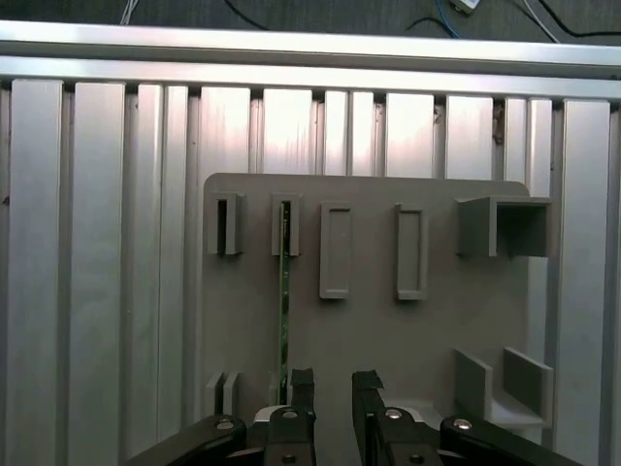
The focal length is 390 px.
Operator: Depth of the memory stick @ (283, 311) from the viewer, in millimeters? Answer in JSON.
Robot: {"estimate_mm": 229}
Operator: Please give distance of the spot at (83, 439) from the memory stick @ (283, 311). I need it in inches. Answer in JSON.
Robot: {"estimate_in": 6.1}
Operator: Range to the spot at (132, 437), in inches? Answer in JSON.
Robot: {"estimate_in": 9.6}
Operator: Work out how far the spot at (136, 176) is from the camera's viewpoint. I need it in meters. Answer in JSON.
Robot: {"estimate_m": 0.245}
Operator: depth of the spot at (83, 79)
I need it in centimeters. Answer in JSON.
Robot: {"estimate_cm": 24.2}
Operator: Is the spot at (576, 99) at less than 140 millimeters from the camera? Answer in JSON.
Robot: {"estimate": false}
